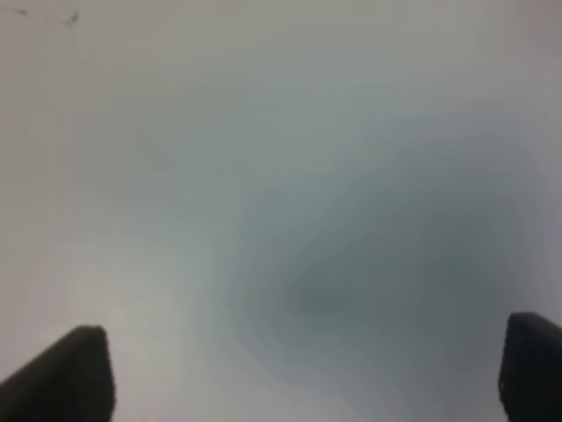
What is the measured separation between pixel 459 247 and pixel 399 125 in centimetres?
7.7

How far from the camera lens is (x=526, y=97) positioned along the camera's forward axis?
0.314 metres

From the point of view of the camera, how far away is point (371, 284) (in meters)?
0.297

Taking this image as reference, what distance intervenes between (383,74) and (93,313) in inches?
8.16

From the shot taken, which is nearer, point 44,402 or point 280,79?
point 44,402

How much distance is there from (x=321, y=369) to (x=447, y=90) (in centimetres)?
17.3

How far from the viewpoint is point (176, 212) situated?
0.293 meters

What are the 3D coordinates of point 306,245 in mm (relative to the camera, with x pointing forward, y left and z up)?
(297, -13, -19)

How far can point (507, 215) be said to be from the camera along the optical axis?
30.7cm

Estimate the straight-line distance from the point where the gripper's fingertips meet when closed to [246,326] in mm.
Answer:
174

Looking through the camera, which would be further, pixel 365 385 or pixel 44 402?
pixel 365 385

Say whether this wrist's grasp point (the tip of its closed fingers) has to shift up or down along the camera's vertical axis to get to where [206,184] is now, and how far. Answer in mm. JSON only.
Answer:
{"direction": "up", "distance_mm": 45}

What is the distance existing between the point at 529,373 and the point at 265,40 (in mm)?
243

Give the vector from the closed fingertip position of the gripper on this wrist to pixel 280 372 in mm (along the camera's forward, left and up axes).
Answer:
(169, 4, -57)

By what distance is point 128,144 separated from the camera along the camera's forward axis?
294 mm

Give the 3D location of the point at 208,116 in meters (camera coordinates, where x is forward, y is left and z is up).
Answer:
(0.299, 0.041, 0.053)

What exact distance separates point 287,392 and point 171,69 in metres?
0.188

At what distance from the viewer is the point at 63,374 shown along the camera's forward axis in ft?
0.319

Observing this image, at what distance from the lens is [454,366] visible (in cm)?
29.6

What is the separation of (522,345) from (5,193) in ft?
0.875

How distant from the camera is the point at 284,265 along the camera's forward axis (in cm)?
29.5

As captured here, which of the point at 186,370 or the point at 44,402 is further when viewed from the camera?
the point at 186,370

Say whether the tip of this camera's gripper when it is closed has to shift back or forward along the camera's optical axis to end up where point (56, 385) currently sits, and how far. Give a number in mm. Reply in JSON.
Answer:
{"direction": "back", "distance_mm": 26}

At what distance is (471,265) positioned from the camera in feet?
0.994

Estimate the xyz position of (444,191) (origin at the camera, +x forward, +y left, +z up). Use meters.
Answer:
(0.305, -0.092, 0.012)
